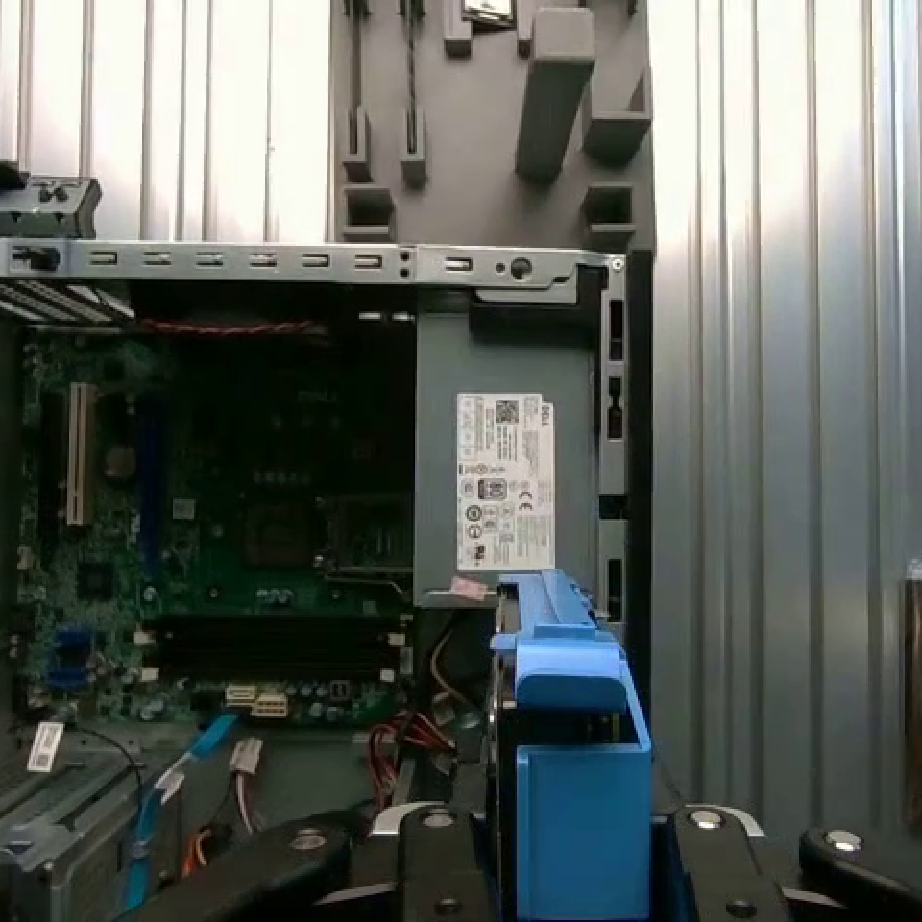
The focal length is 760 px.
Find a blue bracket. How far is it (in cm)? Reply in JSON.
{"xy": [581, 796], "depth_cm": 11.3}
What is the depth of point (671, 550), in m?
0.49
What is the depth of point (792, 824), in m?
0.49
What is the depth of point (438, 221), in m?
0.49
